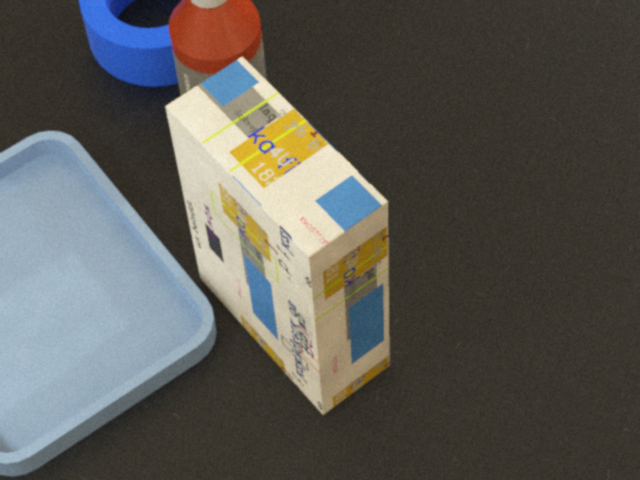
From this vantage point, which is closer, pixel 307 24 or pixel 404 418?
pixel 404 418

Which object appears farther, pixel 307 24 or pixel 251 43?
pixel 307 24

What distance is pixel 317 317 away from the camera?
102.6 cm

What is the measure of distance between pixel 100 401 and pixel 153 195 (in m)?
0.186

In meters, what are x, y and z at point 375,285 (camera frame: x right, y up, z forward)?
(0.036, -0.029, 1.051)

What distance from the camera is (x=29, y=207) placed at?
4.071ft

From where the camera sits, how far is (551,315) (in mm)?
1177

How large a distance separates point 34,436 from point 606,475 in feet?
1.295

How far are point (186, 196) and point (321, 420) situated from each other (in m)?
0.183

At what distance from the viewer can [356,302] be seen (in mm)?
1050

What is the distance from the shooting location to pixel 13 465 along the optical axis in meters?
1.114

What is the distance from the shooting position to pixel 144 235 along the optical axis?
120.2 centimetres

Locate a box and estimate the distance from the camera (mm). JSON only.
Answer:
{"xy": [285, 232], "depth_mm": 971}

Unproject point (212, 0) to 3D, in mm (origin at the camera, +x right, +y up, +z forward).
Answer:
(-75, 167, 1143)

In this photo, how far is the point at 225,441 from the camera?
113.6 centimetres

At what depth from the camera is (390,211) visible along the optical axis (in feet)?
4.034

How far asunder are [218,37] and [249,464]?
0.989 ft

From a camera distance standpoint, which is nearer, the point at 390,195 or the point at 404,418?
the point at 404,418
